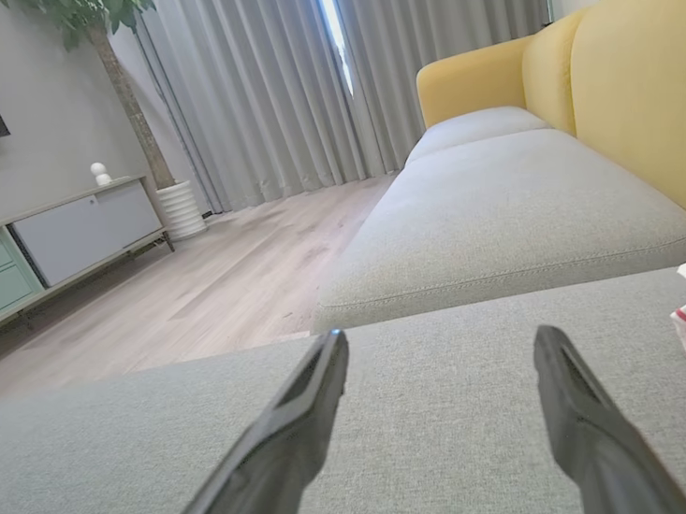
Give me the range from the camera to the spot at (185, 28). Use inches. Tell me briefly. From where the picture was taken, the spot at (185, 28) is about 147.2 in away.
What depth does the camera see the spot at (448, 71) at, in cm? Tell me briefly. The camera sees the spot at (448, 71) at a depth of 260.6 cm.
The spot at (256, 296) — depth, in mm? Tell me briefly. The distance between the lens and the spot at (256, 296) is 1824 mm.
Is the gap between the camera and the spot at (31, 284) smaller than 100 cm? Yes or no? no
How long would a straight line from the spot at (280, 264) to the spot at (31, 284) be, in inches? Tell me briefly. The Euclidean distance from the spot at (280, 264) to the spot at (31, 284) measures 42.0 in.
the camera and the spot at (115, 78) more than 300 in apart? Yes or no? no
